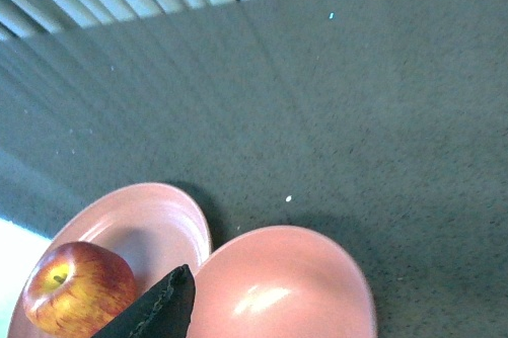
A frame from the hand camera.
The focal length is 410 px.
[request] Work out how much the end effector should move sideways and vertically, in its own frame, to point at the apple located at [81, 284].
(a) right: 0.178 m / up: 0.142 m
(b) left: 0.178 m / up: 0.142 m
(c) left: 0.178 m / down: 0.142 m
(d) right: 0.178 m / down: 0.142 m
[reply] (c)
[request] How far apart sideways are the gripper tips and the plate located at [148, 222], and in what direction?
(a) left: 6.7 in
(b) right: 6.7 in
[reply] (a)
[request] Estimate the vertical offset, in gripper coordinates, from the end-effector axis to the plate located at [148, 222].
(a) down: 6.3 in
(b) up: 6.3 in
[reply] (a)
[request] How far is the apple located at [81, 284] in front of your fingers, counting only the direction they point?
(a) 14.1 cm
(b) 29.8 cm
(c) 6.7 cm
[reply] (a)
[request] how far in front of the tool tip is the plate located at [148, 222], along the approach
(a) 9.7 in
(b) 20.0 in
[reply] (a)
